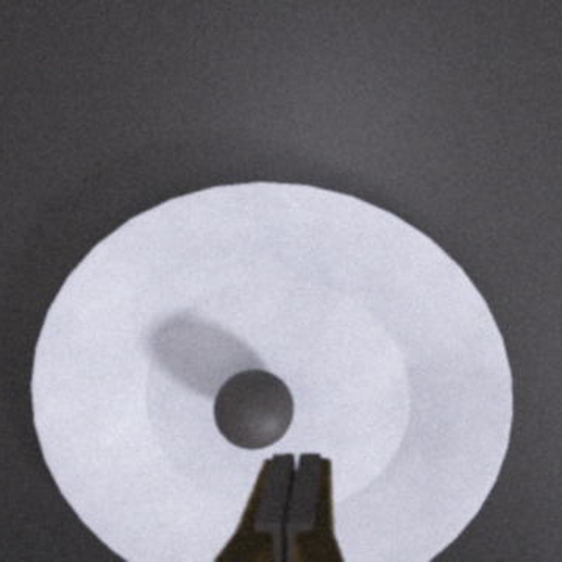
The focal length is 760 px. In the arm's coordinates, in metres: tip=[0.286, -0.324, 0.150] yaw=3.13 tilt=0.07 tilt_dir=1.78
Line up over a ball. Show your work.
Ball: pixel (253, 409)
Where the gripper would land: (329, 247)
Error right in the image ≈ -0.036 m
Error up in the image ≈ -0.071 m
Image right, in the arm's axes = (cos(yaw), sin(yaw)) = (cos(3.13), sin(3.13)) = (-1.000, 0.012)
Image up, in the arm's axes = (-sin(yaw), cos(yaw)) = (-0.012, -1.000)
Move = error right × image right + error up × image up = -0.036 × (-1.000, 0.012) + (-0.071) × (-0.012, -1.000) = (0.037, 0.071) m
New position = tip + move = (0.286, -0.324) + (0.037, 0.071) = (0.323, -0.253) m
Length of the move = √(0.037² + 0.071²) = 0.080 m
Lined up before the move (within 0.02 m)? 0.080 ≥ 0.02, so no
